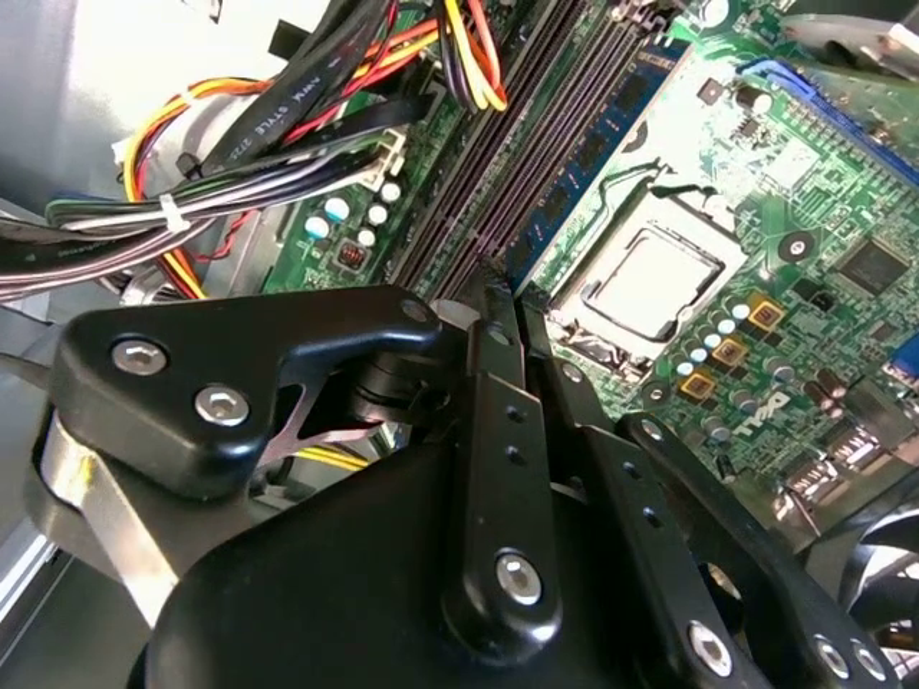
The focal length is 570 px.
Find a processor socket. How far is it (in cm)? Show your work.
Position in the image: (658, 261)
Edges: (579, 339), (698, 211)
Size in the image = √((698 − 579)² + (339 − 211)²) = 175 px
Actual size ≈ 6.0 cm
Distance from the camera = focal length × actual size / size in the image = 570 × 6.0 / 175 = 19.5 cm
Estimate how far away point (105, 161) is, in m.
0.203
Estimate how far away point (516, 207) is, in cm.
18.6
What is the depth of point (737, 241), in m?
0.191
